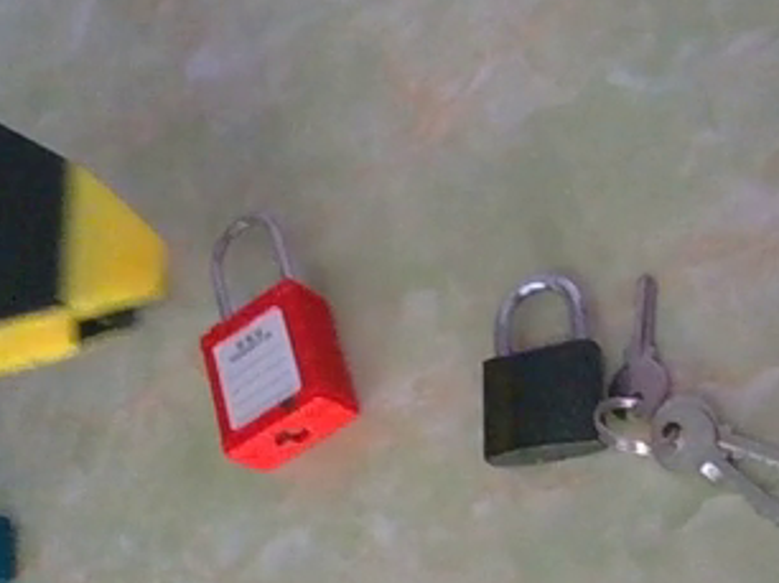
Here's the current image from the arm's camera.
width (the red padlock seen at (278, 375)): 4.1 cm
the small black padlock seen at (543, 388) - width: 3.2 cm
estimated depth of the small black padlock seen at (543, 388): 25.4 cm
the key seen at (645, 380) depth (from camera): 25.0 cm
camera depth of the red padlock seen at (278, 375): 29.2 cm
